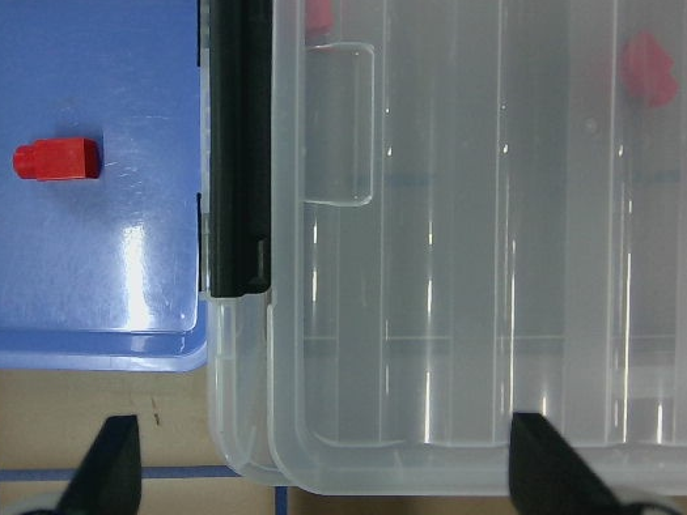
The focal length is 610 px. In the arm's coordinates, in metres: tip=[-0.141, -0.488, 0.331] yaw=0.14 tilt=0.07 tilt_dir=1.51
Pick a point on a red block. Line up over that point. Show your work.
Red block: pixel (56, 160)
Spot straight below the gripper: (290, 261)
Error right in the picture: about -0.177 m
Error up in the picture: about 0.084 m
Picture right, in the arm's axes = (cos(yaw), sin(yaw)) = (cos(0.14), sin(0.14)) = (0.990, 0.140)
Picture up, in the arm's axes = (-sin(yaw), cos(yaw)) = (-0.140, 0.990)
Move = error right * picture right + error up * picture up = -0.177 * (0.990, 0.140) + 0.084 * (-0.140, 0.990) = (-0.187, 0.058) m
Target = tip + move = (-0.141, -0.488) + (-0.187, 0.058) = (-0.328, -0.430) m
Distance to move = sqrt((-0.187)^2 + 0.058^2) = 0.196 m
Lined up before the move (within 0.02 m)? 0.196 >= 0.02, so no
